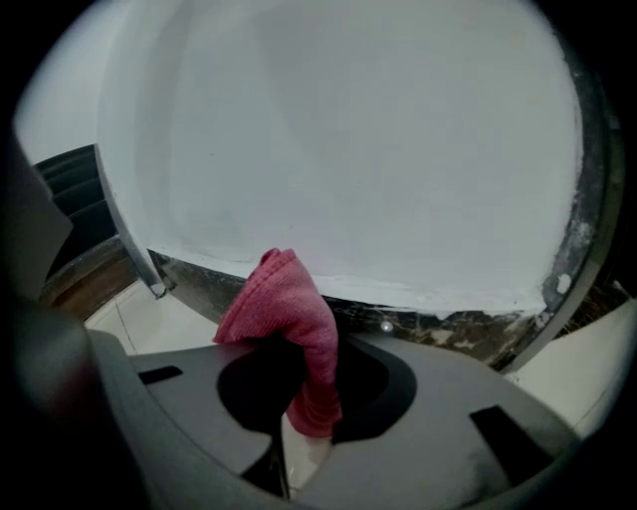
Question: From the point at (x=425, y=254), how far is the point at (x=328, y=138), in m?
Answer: 0.089 m

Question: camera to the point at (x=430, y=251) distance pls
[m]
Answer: 0.078 m

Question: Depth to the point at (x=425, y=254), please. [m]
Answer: 0.079 m

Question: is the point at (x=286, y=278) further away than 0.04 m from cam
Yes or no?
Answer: yes

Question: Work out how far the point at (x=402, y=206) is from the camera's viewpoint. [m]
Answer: 0.076 m

